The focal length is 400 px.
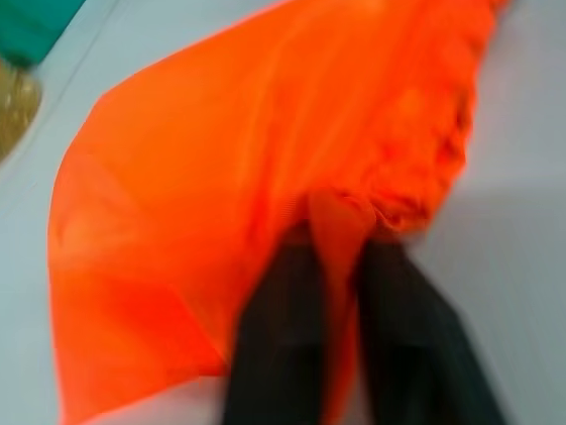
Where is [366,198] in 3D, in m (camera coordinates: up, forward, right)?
(0.003, 0.093, 0.020)

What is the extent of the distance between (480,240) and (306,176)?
0.046 meters

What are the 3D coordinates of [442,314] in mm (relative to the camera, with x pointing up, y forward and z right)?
(-17, 65, 26)

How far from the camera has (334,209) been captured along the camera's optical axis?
0.267 ft

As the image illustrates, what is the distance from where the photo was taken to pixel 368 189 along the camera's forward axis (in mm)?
95

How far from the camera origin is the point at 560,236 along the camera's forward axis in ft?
0.290

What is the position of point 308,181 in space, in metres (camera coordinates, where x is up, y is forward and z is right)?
(0.008, 0.101, 0.006)

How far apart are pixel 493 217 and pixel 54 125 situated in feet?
0.930

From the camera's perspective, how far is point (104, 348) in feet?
0.474

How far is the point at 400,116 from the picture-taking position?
0.338 ft

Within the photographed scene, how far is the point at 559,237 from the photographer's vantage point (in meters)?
0.088

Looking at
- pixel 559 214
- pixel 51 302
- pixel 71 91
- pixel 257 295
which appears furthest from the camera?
pixel 71 91

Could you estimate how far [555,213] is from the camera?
91 millimetres

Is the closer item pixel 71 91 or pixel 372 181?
pixel 372 181

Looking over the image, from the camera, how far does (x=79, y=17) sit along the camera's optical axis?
36.0 centimetres

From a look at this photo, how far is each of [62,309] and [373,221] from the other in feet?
0.454

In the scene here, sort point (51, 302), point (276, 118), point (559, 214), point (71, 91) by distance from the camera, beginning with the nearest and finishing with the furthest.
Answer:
1. point (559, 214)
2. point (276, 118)
3. point (51, 302)
4. point (71, 91)

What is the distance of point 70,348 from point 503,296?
0.151 metres

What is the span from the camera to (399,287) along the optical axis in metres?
0.068

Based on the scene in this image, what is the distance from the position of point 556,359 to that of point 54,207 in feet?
0.658

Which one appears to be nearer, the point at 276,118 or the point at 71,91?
the point at 276,118

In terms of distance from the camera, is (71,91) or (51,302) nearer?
(51,302)
